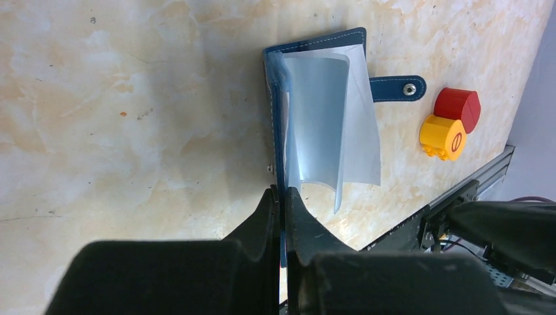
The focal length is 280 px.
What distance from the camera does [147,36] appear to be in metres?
0.13

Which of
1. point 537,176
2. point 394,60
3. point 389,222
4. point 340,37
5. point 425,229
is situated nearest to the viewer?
point 340,37

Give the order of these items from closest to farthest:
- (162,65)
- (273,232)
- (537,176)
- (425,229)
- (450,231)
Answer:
(273,232) → (162,65) → (425,229) → (450,231) → (537,176)

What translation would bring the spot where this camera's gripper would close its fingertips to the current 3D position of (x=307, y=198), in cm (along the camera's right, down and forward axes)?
(2.2, 1.6, 9.6)

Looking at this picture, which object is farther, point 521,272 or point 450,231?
point 450,231

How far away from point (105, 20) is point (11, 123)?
0.06 metres

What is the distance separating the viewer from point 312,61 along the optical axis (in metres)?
0.17

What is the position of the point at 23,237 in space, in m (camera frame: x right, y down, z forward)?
(-0.118, 0.036, 0.127)

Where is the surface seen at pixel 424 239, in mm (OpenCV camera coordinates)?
(222, 128, 440)

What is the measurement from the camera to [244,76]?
0.559ft

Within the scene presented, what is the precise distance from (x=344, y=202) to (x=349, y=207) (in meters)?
0.01

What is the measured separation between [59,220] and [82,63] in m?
0.07

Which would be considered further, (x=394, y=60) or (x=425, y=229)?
(x=425, y=229)

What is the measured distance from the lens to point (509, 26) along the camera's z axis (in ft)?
1.33

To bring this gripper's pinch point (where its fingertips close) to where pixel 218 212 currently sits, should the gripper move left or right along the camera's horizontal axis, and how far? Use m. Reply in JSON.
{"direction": "left", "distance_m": 0.043}

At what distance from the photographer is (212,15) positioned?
0.15m

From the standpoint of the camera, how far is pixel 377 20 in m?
0.23

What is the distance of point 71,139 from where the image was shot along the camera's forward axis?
12.7 cm

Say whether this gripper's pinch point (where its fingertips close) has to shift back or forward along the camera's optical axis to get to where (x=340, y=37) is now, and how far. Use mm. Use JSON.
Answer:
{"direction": "forward", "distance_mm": 43}

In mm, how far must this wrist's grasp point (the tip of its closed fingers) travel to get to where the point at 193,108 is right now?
68

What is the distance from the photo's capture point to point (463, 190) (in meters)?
0.49

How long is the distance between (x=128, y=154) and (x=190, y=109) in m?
0.04

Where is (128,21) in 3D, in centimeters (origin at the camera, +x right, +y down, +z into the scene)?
(-6.9, -6.1, 12.6)

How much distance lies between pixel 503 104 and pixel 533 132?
0.644 ft

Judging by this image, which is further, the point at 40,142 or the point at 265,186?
the point at 265,186

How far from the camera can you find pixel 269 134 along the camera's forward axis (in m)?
0.20

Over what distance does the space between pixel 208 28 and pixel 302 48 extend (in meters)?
0.06
